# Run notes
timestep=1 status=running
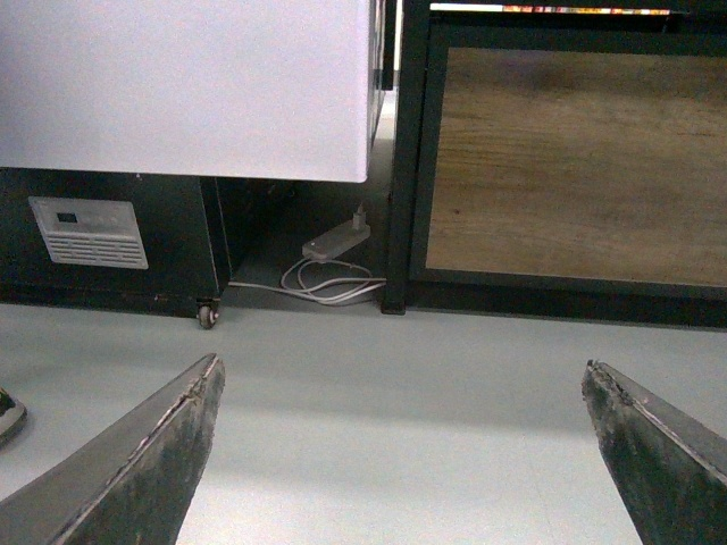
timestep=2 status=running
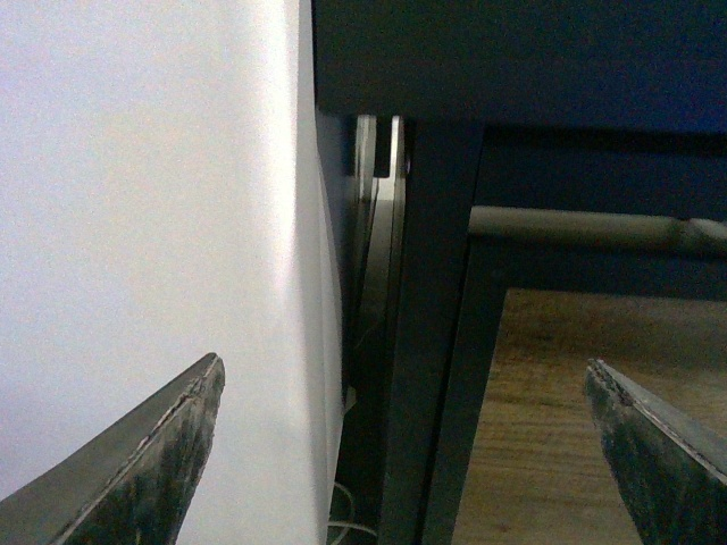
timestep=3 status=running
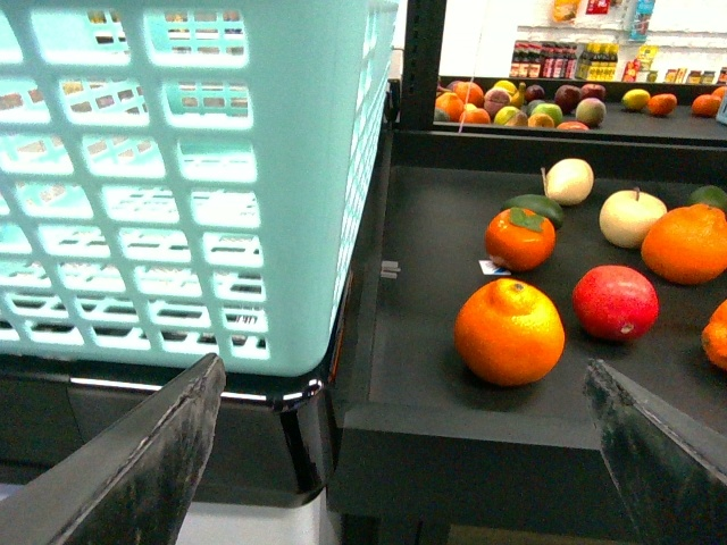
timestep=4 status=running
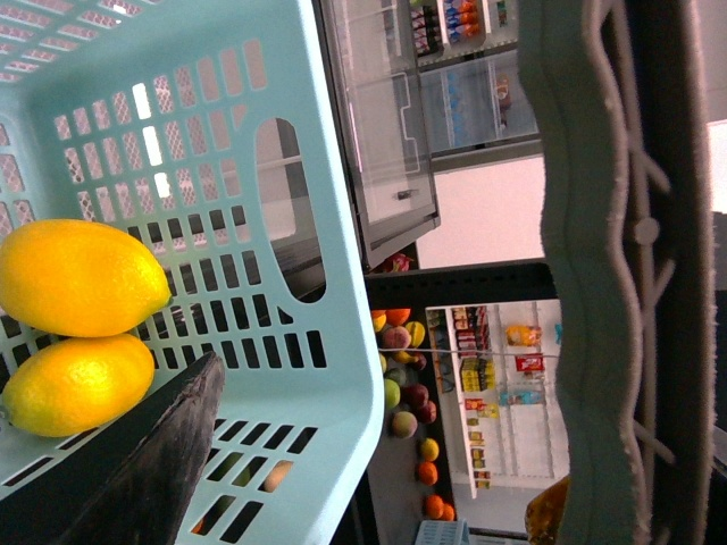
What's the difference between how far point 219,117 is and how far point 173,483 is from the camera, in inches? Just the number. 7.2
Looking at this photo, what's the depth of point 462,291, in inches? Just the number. 30.1
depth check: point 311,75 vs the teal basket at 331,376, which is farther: teal basket at 331,376
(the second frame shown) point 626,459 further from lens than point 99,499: yes
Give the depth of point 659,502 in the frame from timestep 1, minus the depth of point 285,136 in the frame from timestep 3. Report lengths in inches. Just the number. -2.1
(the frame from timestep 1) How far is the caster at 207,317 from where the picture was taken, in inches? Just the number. 37.7
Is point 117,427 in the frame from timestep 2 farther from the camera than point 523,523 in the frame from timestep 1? no
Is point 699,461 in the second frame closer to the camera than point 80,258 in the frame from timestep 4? yes
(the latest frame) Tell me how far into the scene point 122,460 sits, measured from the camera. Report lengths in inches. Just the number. 2.6
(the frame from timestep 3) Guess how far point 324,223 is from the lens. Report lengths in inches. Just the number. 6.0
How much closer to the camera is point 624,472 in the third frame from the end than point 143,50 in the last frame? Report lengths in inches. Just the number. 6.4
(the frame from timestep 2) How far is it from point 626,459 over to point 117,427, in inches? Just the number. 3.7
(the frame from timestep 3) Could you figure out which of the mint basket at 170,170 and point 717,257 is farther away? point 717,257
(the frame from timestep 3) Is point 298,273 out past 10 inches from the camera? no
